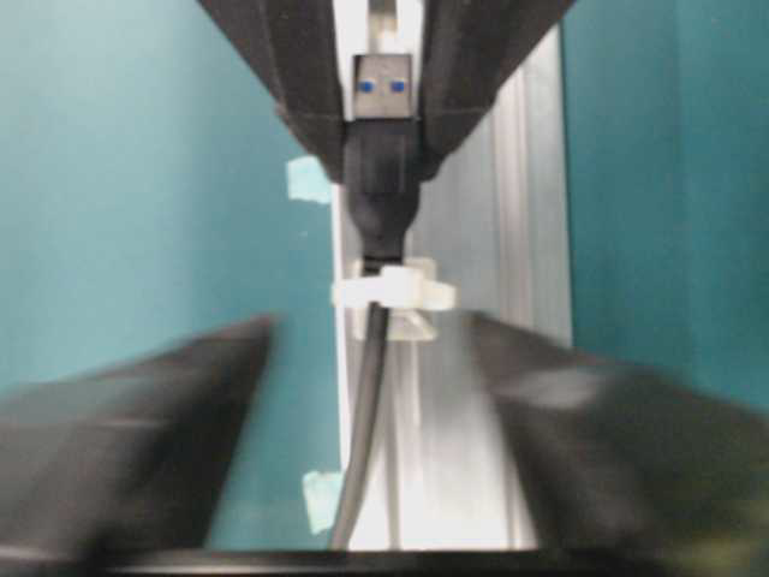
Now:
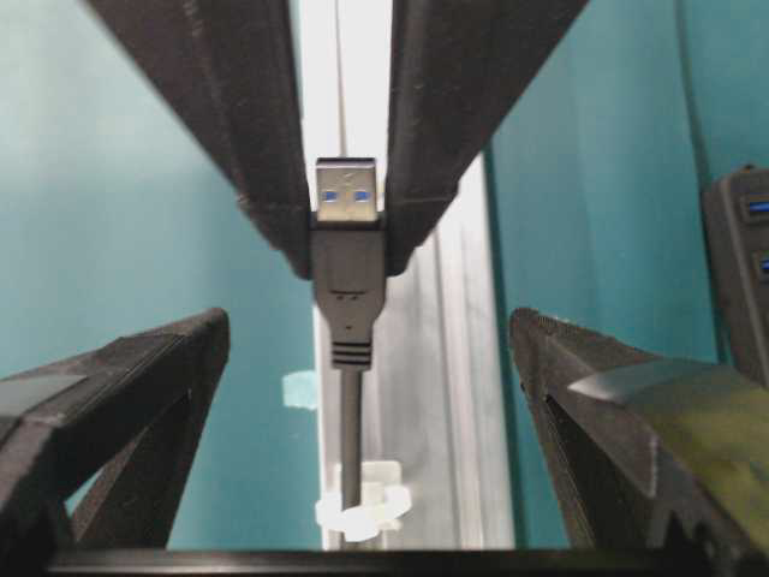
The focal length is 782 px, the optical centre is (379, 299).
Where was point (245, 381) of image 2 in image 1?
[242, 167]
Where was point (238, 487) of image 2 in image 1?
[236, 294]
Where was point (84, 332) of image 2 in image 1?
[41, 104]
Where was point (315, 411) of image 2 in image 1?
[328, 206]
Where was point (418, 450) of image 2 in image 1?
[458, 244]
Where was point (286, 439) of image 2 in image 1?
[293, 237]
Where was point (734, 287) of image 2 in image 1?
out of view
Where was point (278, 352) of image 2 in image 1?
[281, 132]
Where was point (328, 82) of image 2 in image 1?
out of view
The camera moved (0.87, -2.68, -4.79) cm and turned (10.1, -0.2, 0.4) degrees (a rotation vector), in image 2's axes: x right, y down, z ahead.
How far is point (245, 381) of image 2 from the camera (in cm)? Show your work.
In image 1: (242, 167)
Lens distortion: small
With the camera's turn undone = (242, 167) rotated by (-10.1, 0.2, -0.4) degrees = (246, 307)
Disparity in y = 307 - 381 = -74 px
Pixels from centre = 307 - 299 = 8 px
Depth = (focal length * move down - pixels from centre * move ahead) / disparity = (782 * (-2.68) - 8 * (-4.79)) / (-74) = (-2095.76 - (-38.32)) / (-74) = -2057.44 / (-74) = 27.8 cm
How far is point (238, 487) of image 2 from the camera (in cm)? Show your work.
In image 1: (236, 294)
Lens distortion: small
With the camera's turn undone = (236, 294) rotated by (-10.1, 0.2, -0.4) degrees = (237, 434)
Disparity in y = 434 - 487 = -53 px
Pixels from centre = 434 - 299 = 135 px
Depth = (focal length * move down - pixels from centre * move ahead) / disparity = (782 * (-2.68) - 135 * (-4.79)) / (-53) = (-2095.76 - (-646.65)) / (-53) = -1449.11 / (-53) = 27.3 cm
